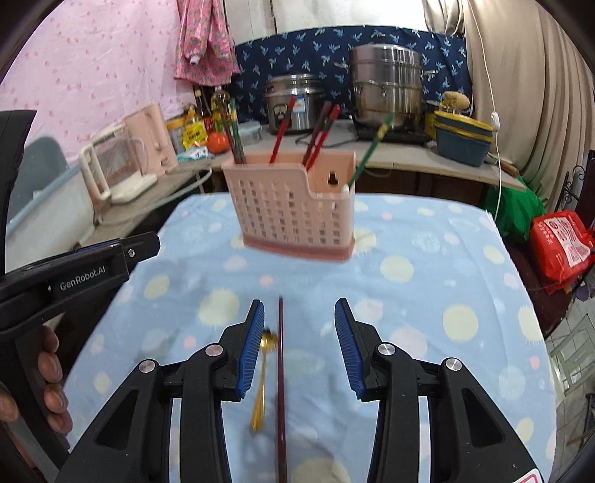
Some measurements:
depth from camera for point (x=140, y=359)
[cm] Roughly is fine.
About 23 centimeters.

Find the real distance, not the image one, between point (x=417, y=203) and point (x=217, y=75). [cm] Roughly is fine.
approx 114 centimeters

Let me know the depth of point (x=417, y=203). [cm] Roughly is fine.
Approximately 44 centimeters.

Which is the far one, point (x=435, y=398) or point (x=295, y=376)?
I think point (x=295, y=376).

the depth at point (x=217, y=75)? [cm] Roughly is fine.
89 centimeters or so.

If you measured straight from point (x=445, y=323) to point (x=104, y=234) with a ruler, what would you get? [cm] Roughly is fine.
Estimated: 67 centimeters.

